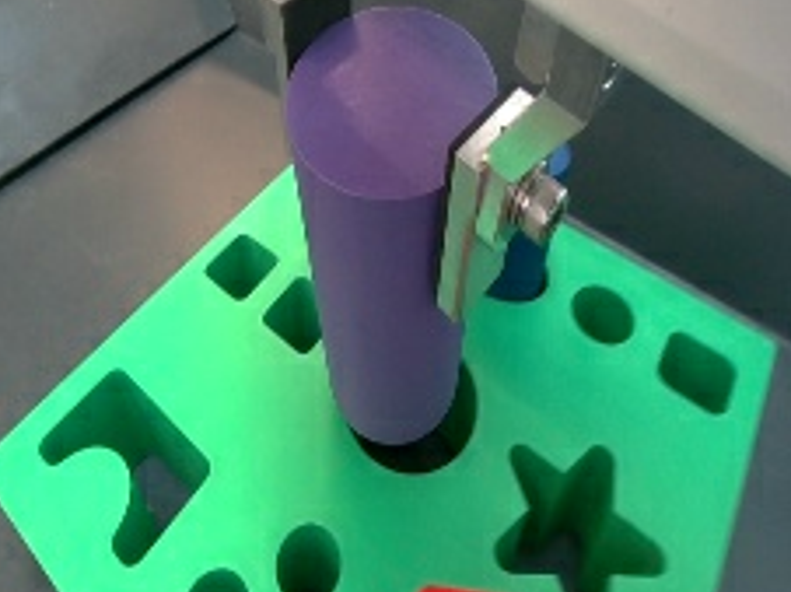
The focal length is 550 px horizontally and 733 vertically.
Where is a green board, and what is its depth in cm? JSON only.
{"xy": [610, 418], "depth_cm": 20.8}
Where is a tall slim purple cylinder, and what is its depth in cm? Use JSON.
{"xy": [379, 103], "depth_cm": 13.0}
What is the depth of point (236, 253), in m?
0.271
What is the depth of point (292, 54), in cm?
13.7
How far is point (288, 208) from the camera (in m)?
0.278
